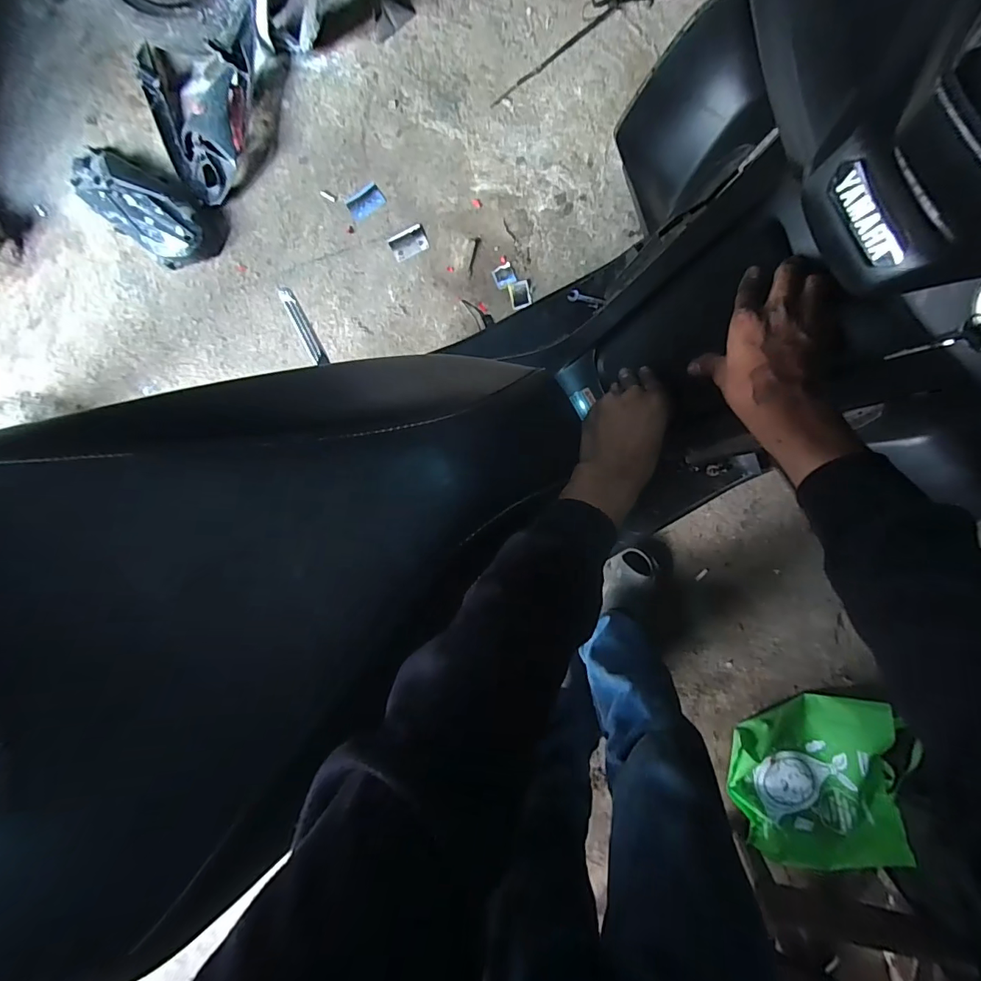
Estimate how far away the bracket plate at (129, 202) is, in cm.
113.1
